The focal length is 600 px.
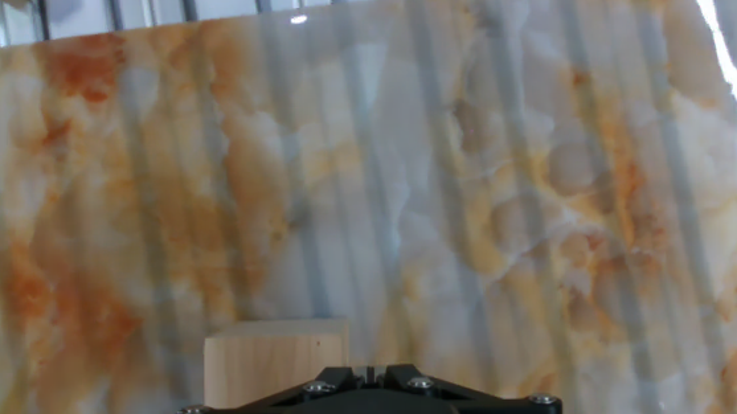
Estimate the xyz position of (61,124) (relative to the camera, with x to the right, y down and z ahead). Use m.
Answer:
(-0.164, -0.044, 0.323)

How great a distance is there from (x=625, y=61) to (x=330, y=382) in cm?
26.2

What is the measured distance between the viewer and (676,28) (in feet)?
1.070

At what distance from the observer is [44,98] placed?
0.324 metres

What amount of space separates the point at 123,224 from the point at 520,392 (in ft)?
0.748

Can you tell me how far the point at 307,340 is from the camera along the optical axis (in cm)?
23.8

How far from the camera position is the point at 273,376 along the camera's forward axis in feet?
0.775

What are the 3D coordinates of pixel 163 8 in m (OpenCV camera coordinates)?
(-0.111, -0.107, 0.329)

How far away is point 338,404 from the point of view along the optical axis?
0.125m

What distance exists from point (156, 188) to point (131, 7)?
0.100 meters

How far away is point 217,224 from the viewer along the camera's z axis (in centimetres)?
31.9

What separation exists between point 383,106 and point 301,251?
0.295ft

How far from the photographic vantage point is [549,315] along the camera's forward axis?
0.315m

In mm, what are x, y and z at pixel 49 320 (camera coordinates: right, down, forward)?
(-168, 60, 316)

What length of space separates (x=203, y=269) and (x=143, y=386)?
6.9 cm

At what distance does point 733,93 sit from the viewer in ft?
1.062

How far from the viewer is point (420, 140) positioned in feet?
1.057

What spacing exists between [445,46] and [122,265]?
208 millimetres
